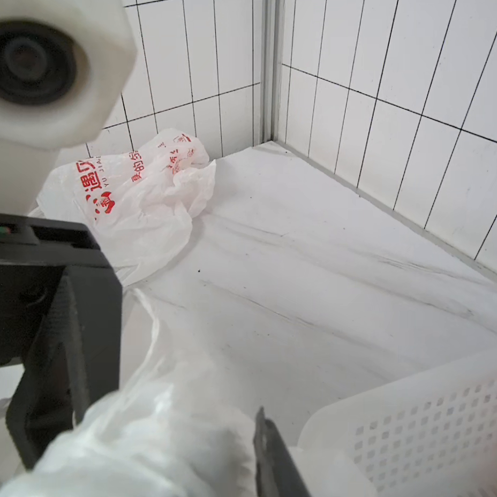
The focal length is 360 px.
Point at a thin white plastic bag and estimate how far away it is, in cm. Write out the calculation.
Position in the image: (136, 194)
Endpoints: (98, 157), (188, 236)
Span in pixels = sqrt((188 - 98)^2 + (236 - 157)^2) = 120 px
Actual span ≈ 17.5 cm
Depth = focal length * actual span / span in pixels = 360 * 17.5 / 120 = 52.5 cm
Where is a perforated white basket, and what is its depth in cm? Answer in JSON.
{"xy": [426, 433], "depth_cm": 24.8}
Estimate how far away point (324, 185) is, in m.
0.625
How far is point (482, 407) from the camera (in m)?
0.258
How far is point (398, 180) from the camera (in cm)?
55.9
